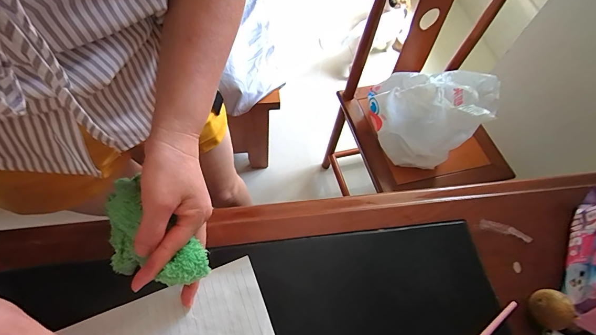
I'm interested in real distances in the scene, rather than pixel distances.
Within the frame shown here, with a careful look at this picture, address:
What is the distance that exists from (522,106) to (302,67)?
1101mm

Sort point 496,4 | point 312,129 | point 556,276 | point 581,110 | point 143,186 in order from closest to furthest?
point 143,186 < point 556,276 < point 496,4 < point 581,110 < point 312,129

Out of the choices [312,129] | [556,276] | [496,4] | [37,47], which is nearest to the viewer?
[37,47]

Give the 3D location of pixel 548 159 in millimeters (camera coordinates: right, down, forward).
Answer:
(919, -29, 1171)

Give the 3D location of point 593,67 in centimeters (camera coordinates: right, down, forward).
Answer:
(61.7, -20.8, 66.7)

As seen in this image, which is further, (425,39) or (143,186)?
(425,39)

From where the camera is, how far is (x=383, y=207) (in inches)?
15.33

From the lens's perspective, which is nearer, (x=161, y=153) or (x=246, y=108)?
(x=161, y=153)

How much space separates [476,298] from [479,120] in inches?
18.17

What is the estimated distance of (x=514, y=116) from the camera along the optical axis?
1.149m

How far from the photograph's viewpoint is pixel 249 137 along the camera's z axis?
109.1cm

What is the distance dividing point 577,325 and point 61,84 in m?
0.499

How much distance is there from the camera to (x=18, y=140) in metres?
0.309

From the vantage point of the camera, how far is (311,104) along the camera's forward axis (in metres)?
1.628

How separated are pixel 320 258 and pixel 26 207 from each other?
465 millimetres

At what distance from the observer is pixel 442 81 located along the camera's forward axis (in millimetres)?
772

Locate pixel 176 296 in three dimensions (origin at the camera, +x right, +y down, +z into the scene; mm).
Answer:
(-124, 132, 320)

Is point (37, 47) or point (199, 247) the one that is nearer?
point (37, 47)

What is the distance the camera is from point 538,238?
379 mm

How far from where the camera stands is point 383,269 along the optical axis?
13.78 inches

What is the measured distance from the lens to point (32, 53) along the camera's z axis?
0.612 feet

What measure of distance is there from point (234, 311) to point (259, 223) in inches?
3.73

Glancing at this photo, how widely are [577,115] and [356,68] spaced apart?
64.3 centimetres
